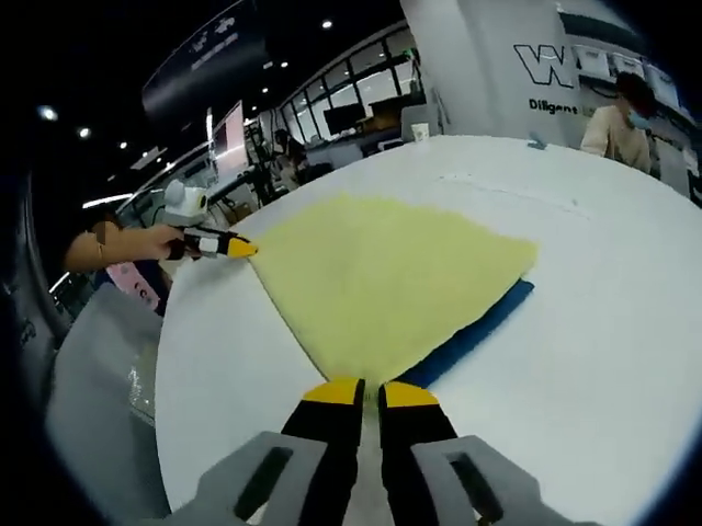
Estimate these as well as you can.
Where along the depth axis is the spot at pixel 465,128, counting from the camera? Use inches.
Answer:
76 in
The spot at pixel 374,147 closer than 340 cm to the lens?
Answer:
yes
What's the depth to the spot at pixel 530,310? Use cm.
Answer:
14 cm
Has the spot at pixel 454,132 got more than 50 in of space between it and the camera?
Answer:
yes
